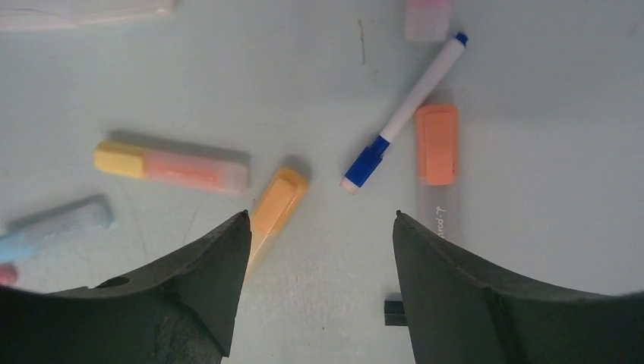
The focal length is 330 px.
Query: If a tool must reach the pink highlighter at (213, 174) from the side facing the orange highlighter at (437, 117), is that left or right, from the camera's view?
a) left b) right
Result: b) right
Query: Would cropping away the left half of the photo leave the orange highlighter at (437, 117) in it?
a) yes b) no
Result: a) yes
